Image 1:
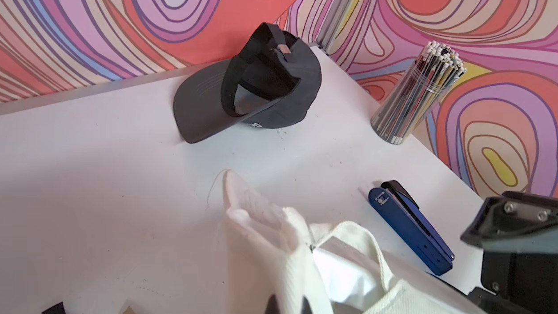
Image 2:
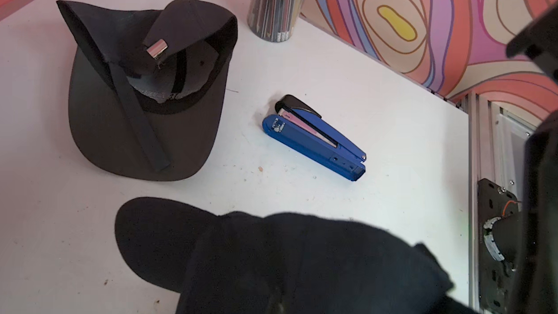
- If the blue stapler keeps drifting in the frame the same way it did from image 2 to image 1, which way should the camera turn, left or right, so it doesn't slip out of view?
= right
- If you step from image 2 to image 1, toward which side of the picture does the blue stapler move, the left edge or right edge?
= right edge
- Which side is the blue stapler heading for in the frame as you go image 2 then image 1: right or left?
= right
